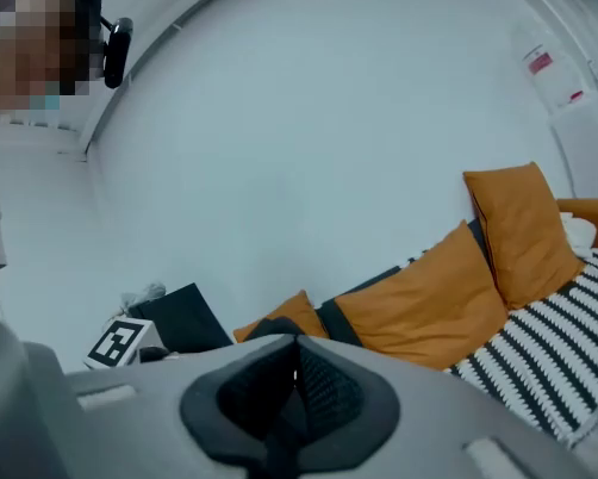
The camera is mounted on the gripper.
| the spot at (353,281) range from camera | 715 millimetres |
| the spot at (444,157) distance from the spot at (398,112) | 259 millimetres |
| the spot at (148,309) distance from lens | 610 millimetres |
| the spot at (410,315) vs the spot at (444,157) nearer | the spot at (410,315) |
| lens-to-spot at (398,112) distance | 594 millimetres |
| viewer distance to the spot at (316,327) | 641 millimetres |
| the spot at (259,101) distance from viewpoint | 712 millimetres |
